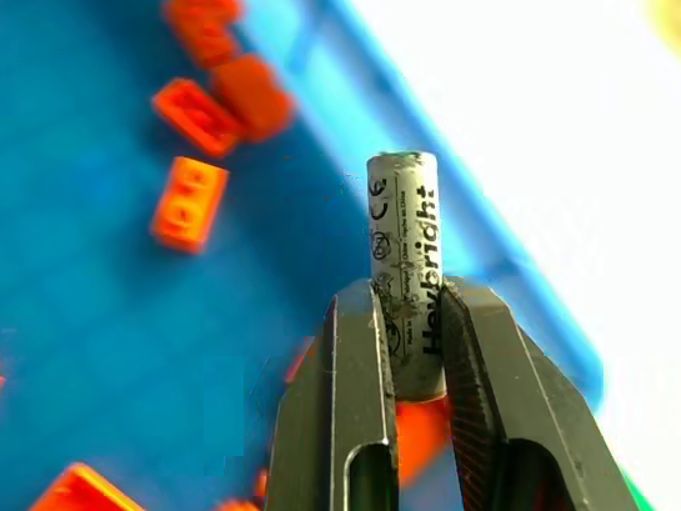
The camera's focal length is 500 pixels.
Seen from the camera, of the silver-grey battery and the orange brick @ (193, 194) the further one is the orange brick.
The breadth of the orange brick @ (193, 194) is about 2.1 cm.
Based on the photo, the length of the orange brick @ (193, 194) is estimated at 3.4 cm.
